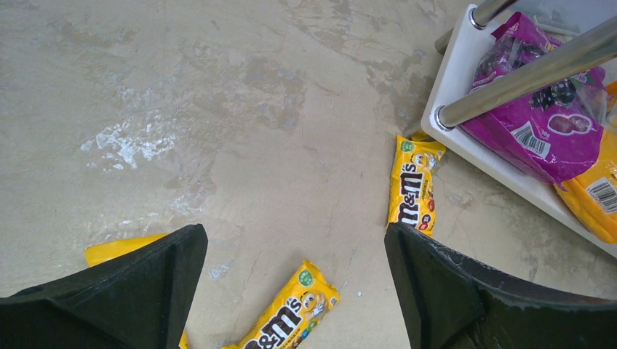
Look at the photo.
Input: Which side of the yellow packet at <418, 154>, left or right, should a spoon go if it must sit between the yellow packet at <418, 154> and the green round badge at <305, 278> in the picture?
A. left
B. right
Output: A
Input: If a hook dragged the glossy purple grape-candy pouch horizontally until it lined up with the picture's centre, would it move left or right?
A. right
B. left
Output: B
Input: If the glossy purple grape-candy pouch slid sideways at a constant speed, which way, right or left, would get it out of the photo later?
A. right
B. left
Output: B
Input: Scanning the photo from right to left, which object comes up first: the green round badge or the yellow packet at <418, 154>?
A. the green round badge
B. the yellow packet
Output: B
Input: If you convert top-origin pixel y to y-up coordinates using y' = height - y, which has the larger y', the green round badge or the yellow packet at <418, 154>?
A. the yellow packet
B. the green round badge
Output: A
